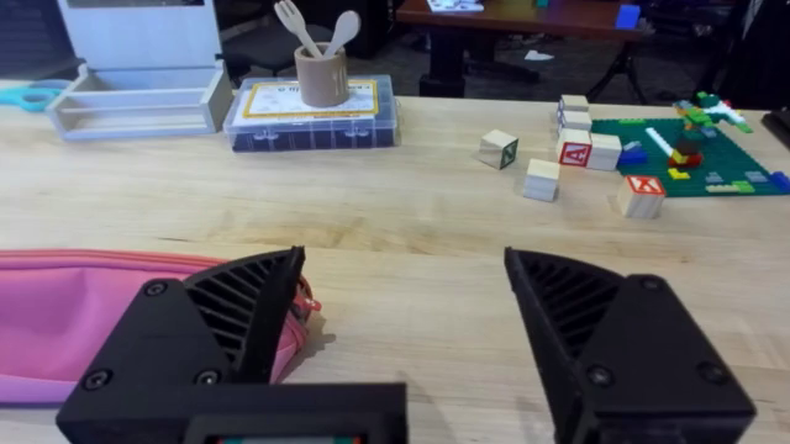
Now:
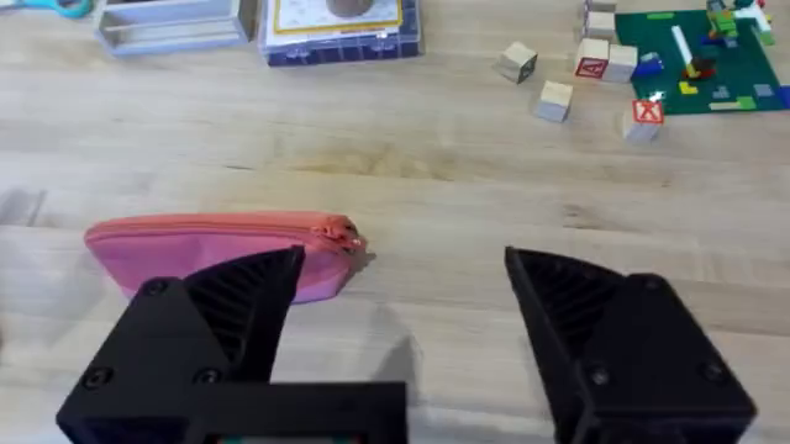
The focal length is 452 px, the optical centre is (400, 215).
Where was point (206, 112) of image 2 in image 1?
[151, 188]
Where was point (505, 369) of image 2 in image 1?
out of view
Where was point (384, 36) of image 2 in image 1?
[359, 121]
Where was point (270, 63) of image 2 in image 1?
[235, 148]
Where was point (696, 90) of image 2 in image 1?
[688, 175]
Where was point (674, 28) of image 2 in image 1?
[648, 130]
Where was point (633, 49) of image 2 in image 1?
[615, 137]
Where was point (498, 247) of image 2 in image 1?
[495, 326]
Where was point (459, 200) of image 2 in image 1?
[443, 274]
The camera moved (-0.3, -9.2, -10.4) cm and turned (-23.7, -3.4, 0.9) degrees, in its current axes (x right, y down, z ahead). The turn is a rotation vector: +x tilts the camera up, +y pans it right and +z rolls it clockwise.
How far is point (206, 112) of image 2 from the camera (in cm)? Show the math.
In image 1: (151, 188)
Lens distortion: small
With the camera's turn undone = (151, 188) rotated by (23.7, 3.4, -0.9) degrees = (157, -8)
Disparity in y = -8 − 112 = -120 px
Pixels from centre = -8 − 215 = -223 px
Depth = (focal length × move down − pixels from centre × move ahead) ÷ disparity = (452 × (-9.2) − (-223) × (-10.4)) ÷ (-120) = (-4158.4 − 2319.2) ÷ (-120) = -6477.6 ÷ (-120) = 54.0 cm
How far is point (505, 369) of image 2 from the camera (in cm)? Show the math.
In image 1: out of view, so can't triangulate
Depth ≈ 39.5 cm
